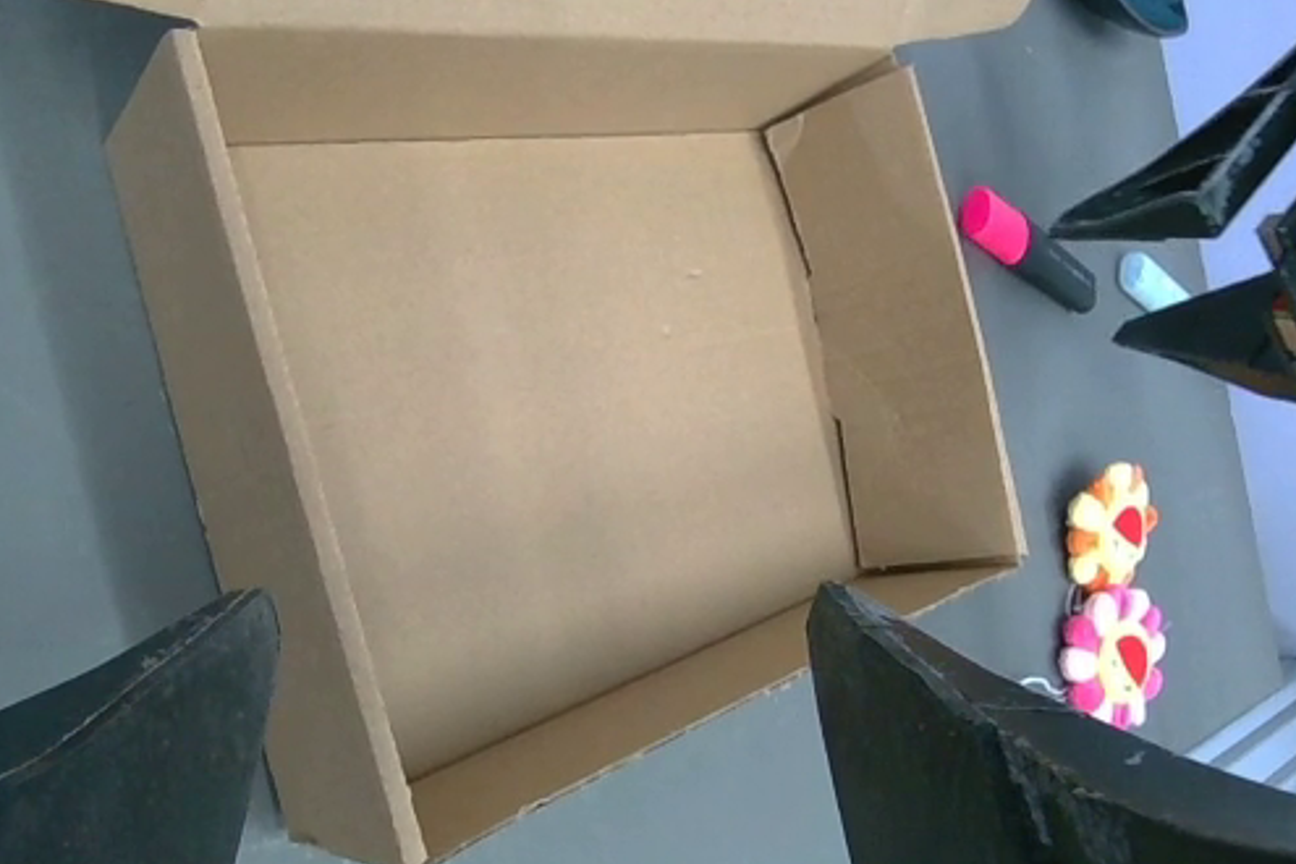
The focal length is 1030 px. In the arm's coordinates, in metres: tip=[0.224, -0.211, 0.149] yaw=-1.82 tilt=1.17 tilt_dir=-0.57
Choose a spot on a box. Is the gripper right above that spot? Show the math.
Box: at (532, 192)
Spot straight below the gripper: (329, 633)
Gap right in the picture ≈ 0.090 m
Gap up in the picture ≈ 0.146 m
Picture right, in the arm's axes = (cos(yaw), sin(yaw)) = (cos(-1.82), sin(-1.82)) = (-0.247, -0.969)
Picture up, in the arm's axes = (-sin(yaw), cos(yaw)) = (0.969, -0.247)
Move = gap right × picture right + gap up × picture up = 0.090 × (-0.247, -0.969) + 0.146 × (0.969, -0.247) = (0.119, -0.123) m
New position = tip + move = (0.224, -0.211) + (0.119, -0.123) = (0.343, -0.334) m
Distance to move = √(0.119² + (-0.123)²) = 0.171 m
Lined up (within 0.02 m)? 0.171 ≥ 0.02, so no
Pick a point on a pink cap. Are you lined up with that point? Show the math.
Pink cap: at (993, 223)
Spot straight below the gripper: (329, 633)
Gap right in the picture ≈ 0.333 m
Gap up in the picture ≈ 0.194 m
Picture right, in the arm's axes = (cos(yaw), sin(yaw)) = (cos(-1.82), sin(-1.82)) = (-0.247, -0.969)
Picture up, in the arm's axes = (-sin(yaw), cos(yaw)) = (0.969, -0.247)
Move = gap right × picture right + gap up × picture up = 0.333 × (-0.247, -0.969) + 0.194 × (0.969, -0.247) = (0.106, -0.371) m
New position = tip + move = (0.224, -0.211) + (0.106, -0.371) = (0.330, -0.582) m
Distance to move = √(0.106² + (-0.371)²) = 0.386 m
Lined up (within 0.02 m)? 0.386 ≥ 0.02, so no
